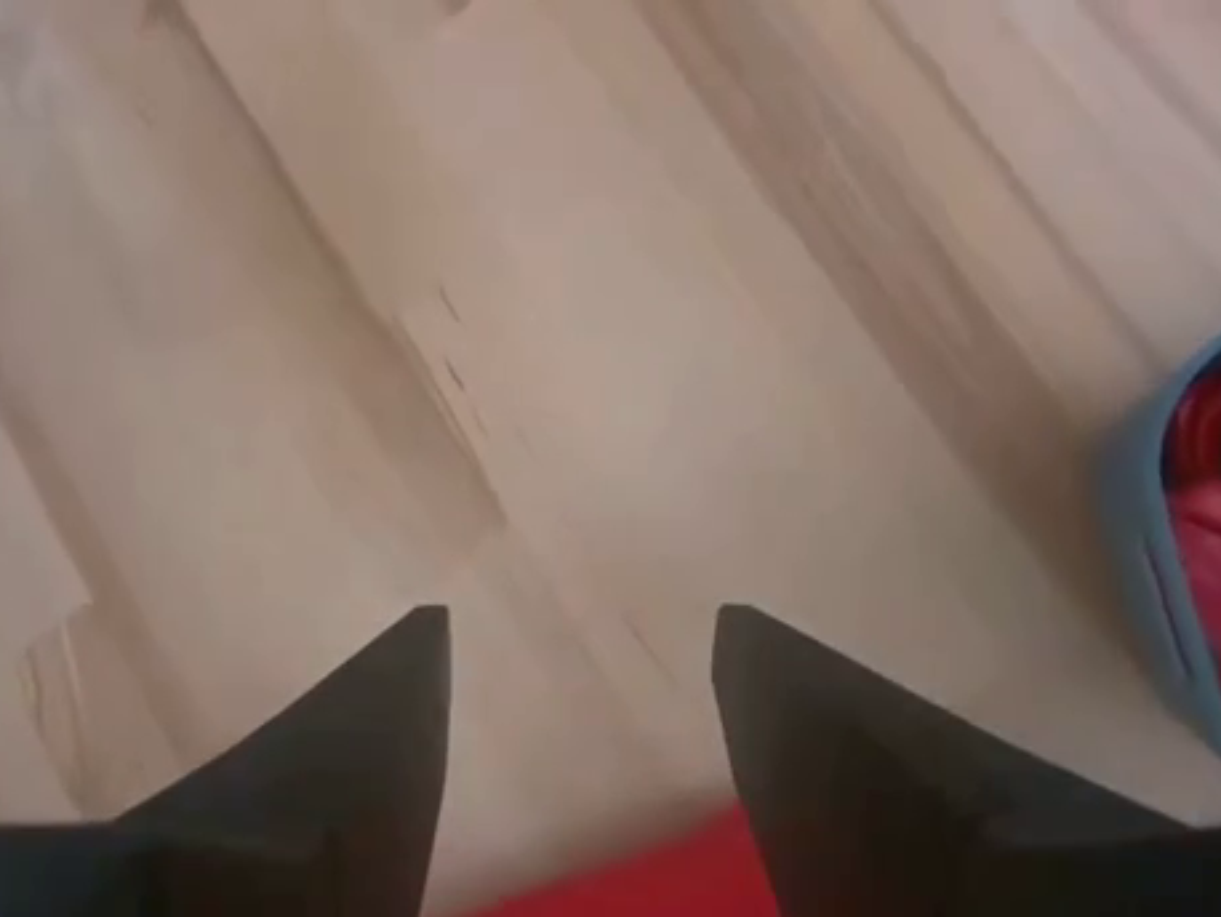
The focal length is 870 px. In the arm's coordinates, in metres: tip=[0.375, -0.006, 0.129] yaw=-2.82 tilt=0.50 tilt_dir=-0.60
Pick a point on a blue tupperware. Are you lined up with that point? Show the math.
Blue tupperware: at (1153, 537)
Spot straight below the gripper: (708, 570)
Error right in the picture ≈ 0.088 m
Error up in the picture ≈ 0.012 m
Picture right, in the arm's axes = (cos(yaw), sin(yaw)) = (cos(-2.82), sin(-2.82)) = (-0.949, -0.316)
Picture up, in the arm's axes = (-sin(yaw), cos(yaw)) = (0.316, -0.949)
Move = error right × picture right + error up × picture up = 0.088 × (-0.949, -0.316) + 0.012 × (0.316, -0.949) = (-0.080, -0.039) m
Target = tip + move = (0.375, -0.006) + (-0.080, -0.039) = (0.295, -0.045) m
Distance to move = √((-0.080)² + (-0.039)²) = 0.089 m
Lined up (within 0.02 m)? 0.089 ≥ 0.02, so no
